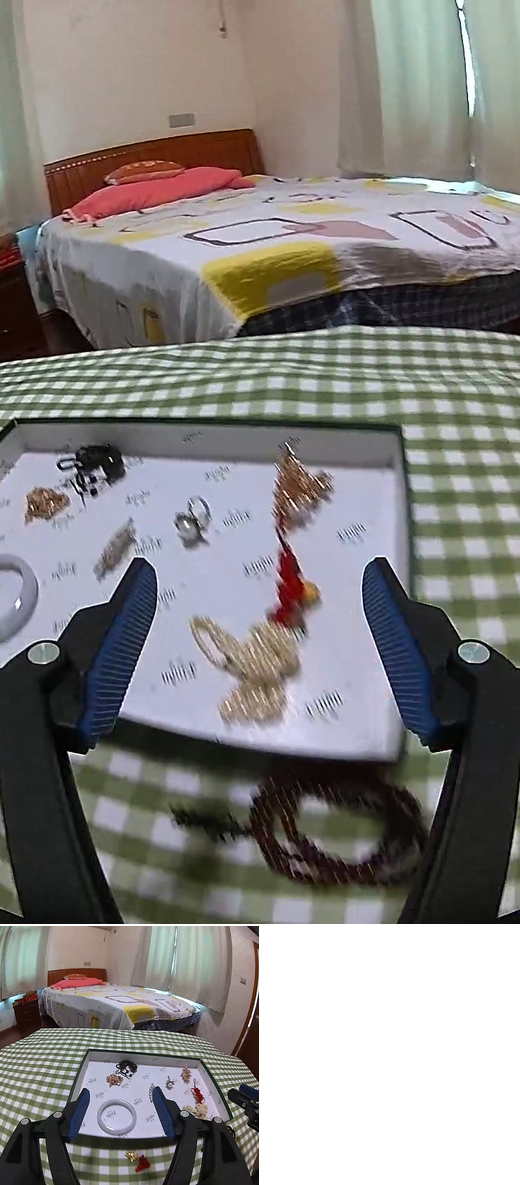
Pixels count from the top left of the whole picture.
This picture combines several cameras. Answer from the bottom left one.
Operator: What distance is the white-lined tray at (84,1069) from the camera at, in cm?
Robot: About 26.5 centimetres from the camera.
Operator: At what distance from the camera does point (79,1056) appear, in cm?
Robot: Depth: 32.7 centimetres.
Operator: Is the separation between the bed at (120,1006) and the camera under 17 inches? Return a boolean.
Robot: False
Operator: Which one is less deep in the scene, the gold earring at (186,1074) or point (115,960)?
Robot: The gold earring at (186,1074) sits closer.
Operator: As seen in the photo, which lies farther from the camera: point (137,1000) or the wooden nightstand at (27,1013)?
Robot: The wooden nightstand at (27,1013), it's more distant.
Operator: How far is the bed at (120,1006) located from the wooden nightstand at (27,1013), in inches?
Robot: ~70.4 inches
